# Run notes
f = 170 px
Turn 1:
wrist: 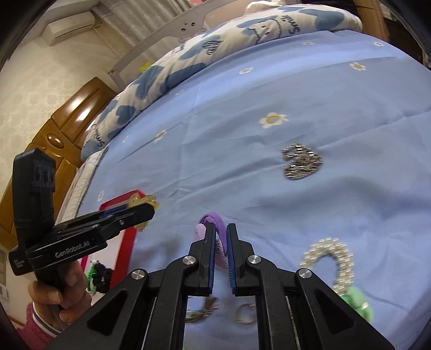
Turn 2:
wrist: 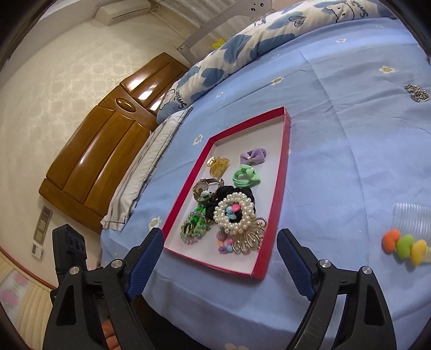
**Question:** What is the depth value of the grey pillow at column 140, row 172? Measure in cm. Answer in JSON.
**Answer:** {"answer_cm": 69.2}

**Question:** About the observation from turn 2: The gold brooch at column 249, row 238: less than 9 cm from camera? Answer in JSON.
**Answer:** {"answer": false}

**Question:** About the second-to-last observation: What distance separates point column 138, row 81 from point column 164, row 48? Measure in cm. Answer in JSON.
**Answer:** {"answer_cm": 75.1}

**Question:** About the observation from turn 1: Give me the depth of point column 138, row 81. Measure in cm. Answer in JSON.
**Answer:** {"answer_cm": 71.8}

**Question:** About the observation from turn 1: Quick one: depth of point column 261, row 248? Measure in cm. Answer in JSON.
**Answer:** {"answer_cm": 16.1}

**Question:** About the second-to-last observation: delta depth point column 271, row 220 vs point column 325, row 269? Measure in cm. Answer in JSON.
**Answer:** {"answer_cm": 6.1}

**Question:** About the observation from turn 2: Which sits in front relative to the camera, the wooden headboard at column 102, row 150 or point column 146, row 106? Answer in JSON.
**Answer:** {"answer": "wooden headboard at column 102, row 150"}

